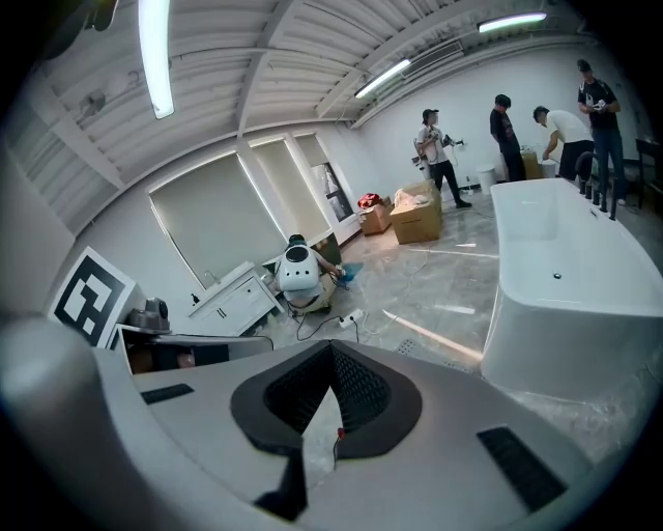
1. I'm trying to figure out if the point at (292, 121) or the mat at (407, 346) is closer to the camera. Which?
mat at (407, 346)
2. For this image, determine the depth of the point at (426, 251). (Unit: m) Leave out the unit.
1.698
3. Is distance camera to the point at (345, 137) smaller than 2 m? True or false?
False
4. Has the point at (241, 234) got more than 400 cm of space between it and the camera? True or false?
False
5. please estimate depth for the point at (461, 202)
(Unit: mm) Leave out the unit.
2156
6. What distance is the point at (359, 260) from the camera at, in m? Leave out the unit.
2.363
